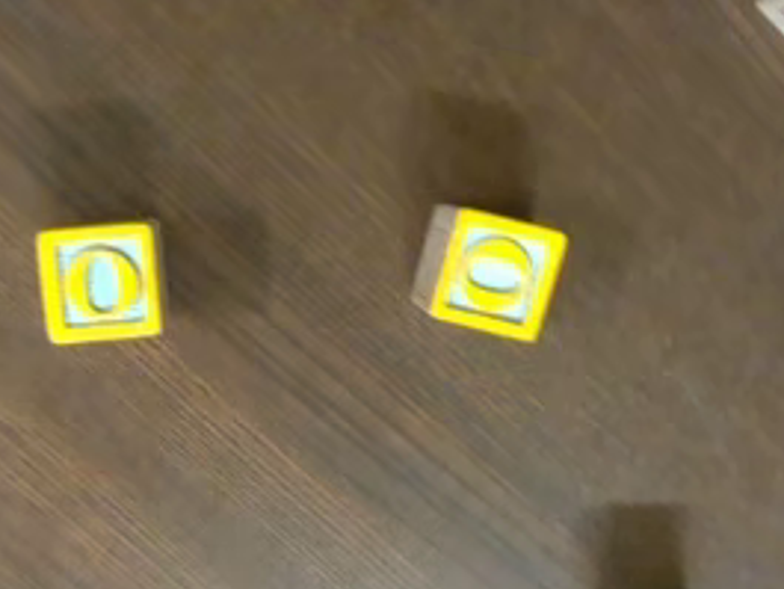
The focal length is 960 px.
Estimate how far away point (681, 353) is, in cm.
29.4
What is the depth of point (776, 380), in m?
0.297
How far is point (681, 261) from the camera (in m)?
0.288
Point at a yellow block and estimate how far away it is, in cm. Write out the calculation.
Location: (99, 258)
Edge pixels: (43, 288), (161, 277)
Span in pixels = √((161 − 43)² + (288 − 277)²) = 119 px
True span ≈ 3.1 cm
Depth = focal length × true span ÷ span in pixels = 960 × 3.1 ÷ 119 = 25.0 cm
